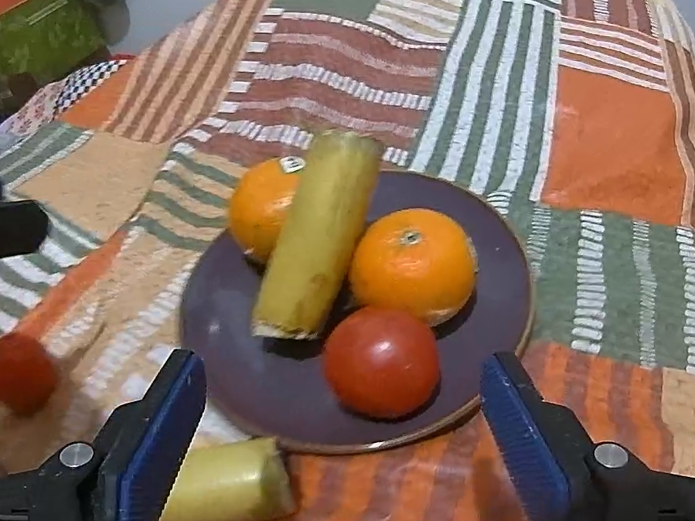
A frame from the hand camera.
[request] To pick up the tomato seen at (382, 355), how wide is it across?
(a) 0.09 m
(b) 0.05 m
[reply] b
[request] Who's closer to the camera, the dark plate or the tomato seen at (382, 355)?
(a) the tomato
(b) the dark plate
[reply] a
